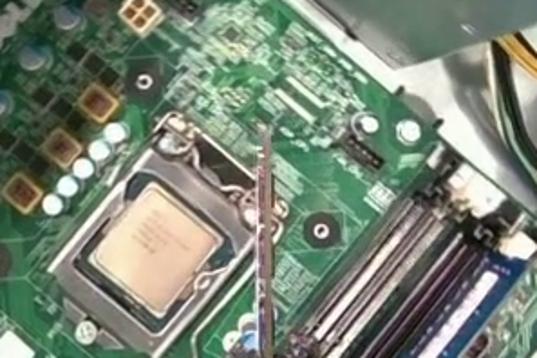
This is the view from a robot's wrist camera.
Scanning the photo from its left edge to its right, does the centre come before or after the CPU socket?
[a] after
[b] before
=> a
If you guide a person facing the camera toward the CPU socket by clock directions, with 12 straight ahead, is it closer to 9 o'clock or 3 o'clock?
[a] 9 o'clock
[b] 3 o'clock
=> b
